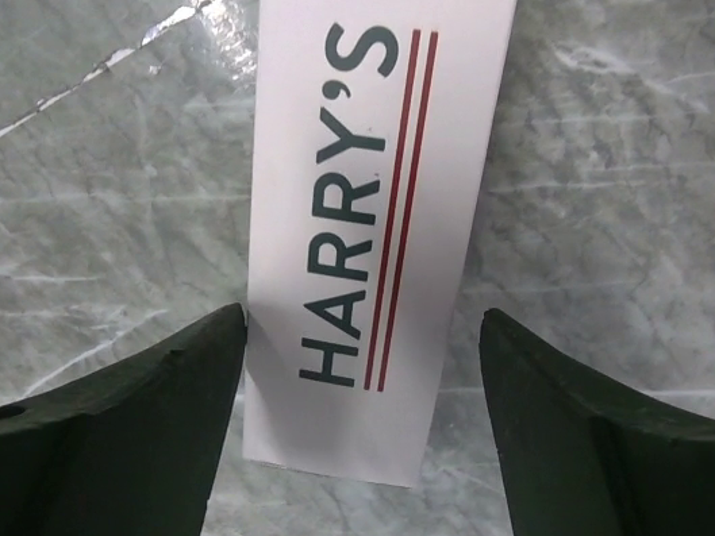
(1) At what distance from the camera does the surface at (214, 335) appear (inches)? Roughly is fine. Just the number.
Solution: 5
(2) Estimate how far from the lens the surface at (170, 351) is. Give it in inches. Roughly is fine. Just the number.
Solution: 4
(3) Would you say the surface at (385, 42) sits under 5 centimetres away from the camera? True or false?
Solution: False
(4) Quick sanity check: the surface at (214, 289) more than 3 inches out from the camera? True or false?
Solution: True
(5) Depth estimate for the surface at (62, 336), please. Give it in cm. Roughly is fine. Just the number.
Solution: 20
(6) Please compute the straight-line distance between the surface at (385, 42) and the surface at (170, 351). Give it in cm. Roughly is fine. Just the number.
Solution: 8
